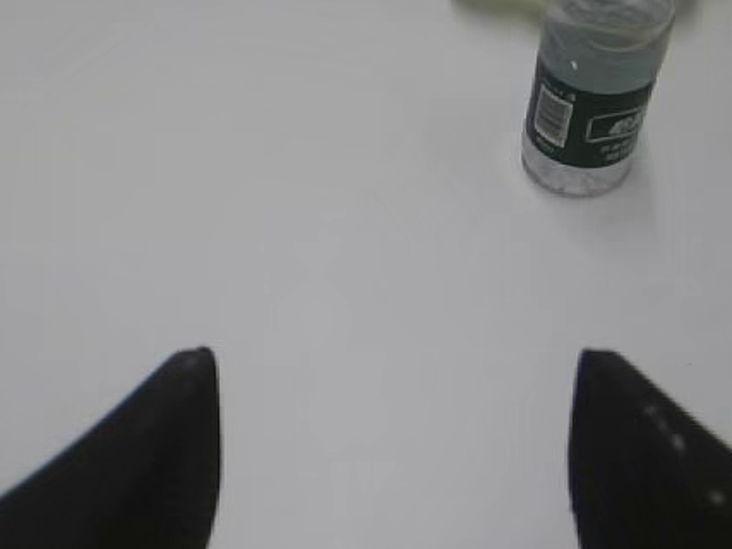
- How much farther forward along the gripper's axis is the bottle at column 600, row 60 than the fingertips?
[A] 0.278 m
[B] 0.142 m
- A
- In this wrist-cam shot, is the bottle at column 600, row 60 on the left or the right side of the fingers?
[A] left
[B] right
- B
